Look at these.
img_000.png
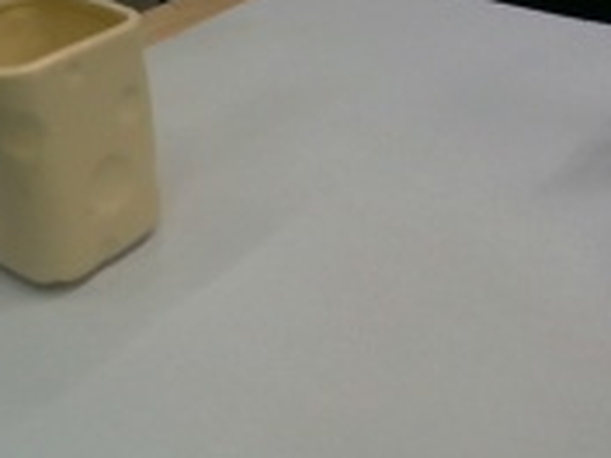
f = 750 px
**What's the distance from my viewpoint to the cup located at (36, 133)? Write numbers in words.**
Two hundred ninety-five millimetres

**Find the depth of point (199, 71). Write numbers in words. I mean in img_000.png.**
Five hundred forty-seven millimetres

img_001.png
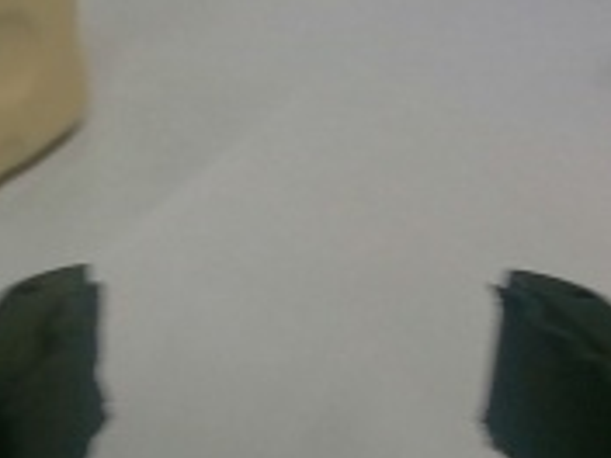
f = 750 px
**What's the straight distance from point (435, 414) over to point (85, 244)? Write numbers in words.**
One hundred eighteen millimetres

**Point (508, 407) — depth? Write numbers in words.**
Ninety-four millimetres

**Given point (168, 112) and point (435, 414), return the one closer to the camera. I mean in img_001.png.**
Point (435, 414)

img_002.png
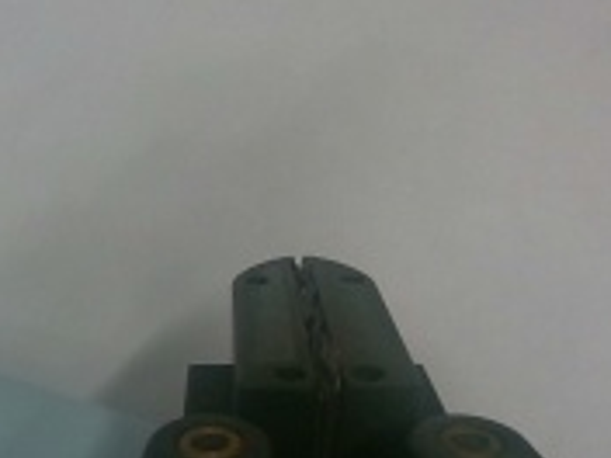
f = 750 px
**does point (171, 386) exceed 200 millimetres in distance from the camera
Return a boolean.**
False

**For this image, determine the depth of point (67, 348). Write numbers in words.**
One hundred twenty-two millimetres

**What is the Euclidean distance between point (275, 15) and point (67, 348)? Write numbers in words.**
Eighty millimetres

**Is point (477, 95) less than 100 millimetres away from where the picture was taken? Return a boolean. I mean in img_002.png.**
False

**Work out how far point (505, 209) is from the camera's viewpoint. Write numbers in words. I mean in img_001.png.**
Two hundred sixty-two millimetres

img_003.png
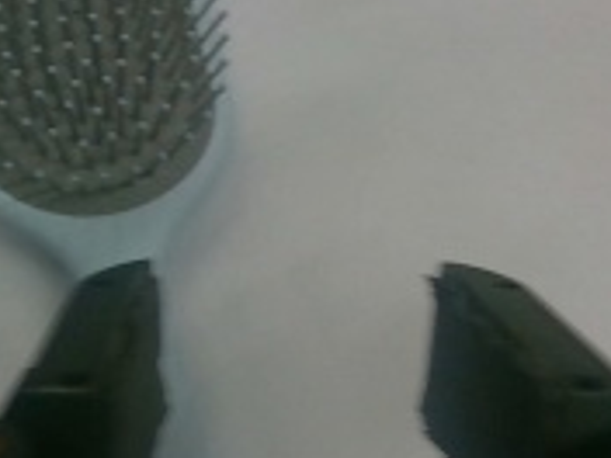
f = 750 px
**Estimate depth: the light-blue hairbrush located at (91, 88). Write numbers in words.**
One hundred eighty-four millimetres

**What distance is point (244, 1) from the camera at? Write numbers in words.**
Two hundred twenty-seven millimetres

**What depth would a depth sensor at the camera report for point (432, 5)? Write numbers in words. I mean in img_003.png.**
Two hundred thirty-eight millimetres

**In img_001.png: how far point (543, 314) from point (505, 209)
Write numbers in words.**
One hundred seventy-five millimetres

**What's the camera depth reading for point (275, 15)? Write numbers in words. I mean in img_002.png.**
One hundred fifty-eight millimetres

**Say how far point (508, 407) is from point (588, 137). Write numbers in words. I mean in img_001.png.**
Two hundred twenty-one millimetres

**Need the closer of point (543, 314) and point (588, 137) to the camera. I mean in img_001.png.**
Point (543, 314)

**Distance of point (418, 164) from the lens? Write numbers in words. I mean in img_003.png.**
Two hundred sixteen millimetres

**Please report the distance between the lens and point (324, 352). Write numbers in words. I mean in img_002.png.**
Eighty-five millimetres

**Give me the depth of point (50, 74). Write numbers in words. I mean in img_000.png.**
Two hundred eighty-nine millimetres

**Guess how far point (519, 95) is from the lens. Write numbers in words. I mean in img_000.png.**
Five hundred twenty-three millimetres

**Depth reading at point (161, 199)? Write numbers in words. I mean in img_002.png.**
One hundred thirty-six millimetres

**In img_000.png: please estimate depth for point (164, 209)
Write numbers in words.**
Four hundred two millimetres

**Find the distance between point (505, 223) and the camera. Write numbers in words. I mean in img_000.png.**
Four hundred one millimetres

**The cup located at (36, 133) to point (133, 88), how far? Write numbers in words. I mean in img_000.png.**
Fifty-two millimetres

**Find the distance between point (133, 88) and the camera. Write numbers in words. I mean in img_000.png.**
Three hundred twenty-eight millimetres

